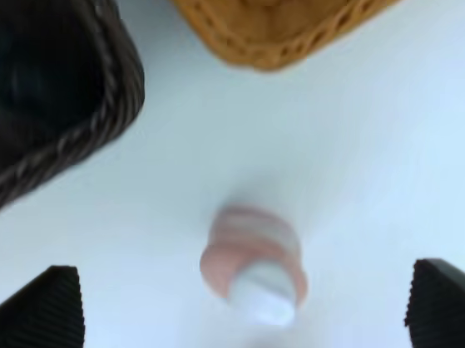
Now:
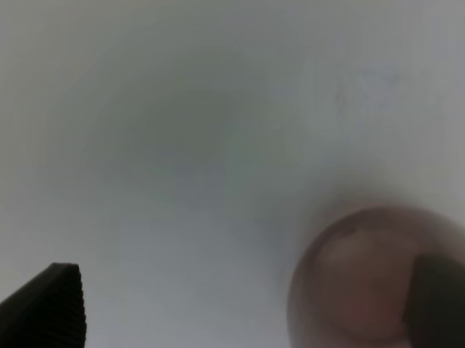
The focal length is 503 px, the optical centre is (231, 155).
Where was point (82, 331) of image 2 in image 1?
on the gripper
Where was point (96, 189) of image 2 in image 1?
out of view
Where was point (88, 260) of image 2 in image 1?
out of view
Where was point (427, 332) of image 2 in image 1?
on the gripper
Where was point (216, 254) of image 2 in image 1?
out of view
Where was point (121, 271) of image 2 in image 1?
out of view
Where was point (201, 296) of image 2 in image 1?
out of view
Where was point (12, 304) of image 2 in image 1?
on the gripper
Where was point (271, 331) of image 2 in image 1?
out of view
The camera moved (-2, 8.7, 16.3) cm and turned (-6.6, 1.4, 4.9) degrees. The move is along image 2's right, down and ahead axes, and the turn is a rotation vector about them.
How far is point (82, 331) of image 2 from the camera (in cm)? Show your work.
In image 1: it moves with the camera, so can't triangulate
Estimated depth: about 12.1 cm
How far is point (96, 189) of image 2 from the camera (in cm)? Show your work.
In image 1: out of view, so can't triangulate
Estimated depth: about 15.3 cm
